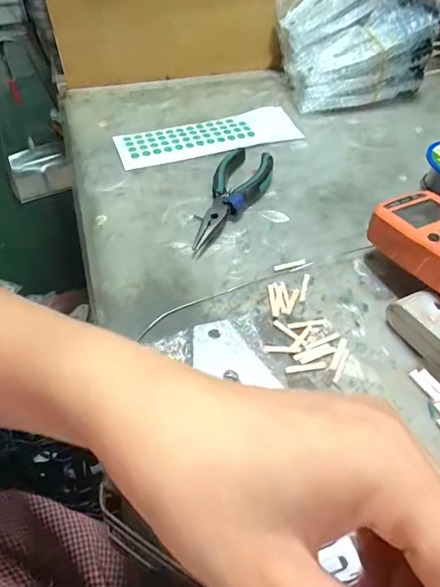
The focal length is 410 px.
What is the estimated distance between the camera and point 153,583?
35.1cm

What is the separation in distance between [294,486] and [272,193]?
1.179 ft

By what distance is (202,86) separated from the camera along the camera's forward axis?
0.550 m

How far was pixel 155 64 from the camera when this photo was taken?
0.590 m

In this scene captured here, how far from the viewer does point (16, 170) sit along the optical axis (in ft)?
5.195

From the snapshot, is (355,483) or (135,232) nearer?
(355,483)

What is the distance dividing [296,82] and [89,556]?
58.3 cm

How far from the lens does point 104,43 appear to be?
1.789 feet

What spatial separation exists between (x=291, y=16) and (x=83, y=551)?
65.9cm

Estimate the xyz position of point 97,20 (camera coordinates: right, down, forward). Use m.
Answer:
(-0.153, -0.342, 0.510)

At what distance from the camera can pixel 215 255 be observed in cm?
37.0

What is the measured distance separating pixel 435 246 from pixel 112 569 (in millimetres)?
377

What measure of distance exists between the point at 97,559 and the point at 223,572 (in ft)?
1.024

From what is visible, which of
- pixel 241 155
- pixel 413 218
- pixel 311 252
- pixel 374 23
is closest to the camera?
pixel 413 218

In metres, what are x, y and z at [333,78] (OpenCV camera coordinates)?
(0.143, -0.272, 0.517)

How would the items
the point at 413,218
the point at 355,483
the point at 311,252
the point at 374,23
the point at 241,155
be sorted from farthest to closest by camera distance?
the point at 374,23 → the point at 241,155 → the point at 311,252 → the point at 413,218 → the point at 355,483

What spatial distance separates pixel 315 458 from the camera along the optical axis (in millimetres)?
103

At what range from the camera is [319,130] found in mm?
513

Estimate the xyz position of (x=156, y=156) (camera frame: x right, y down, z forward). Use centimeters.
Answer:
(-7.1, -15.3, 45.8)

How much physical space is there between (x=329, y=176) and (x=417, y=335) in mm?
220

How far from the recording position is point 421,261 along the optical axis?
313 mm

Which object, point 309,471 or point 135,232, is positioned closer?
point 309,471
